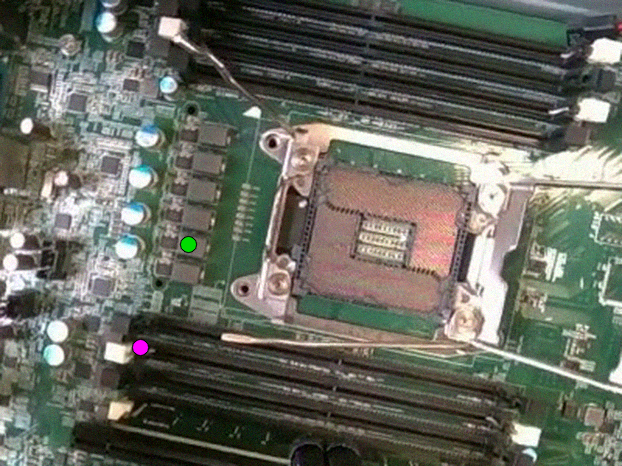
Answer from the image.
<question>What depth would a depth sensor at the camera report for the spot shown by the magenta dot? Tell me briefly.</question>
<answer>It's roughly 22 cm from the lens.</answer>
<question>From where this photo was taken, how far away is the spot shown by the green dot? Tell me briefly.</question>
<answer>Close to 22 cm.</answer>
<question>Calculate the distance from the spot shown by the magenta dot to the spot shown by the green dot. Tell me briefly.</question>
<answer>The distance is about 4 cm.</answer>
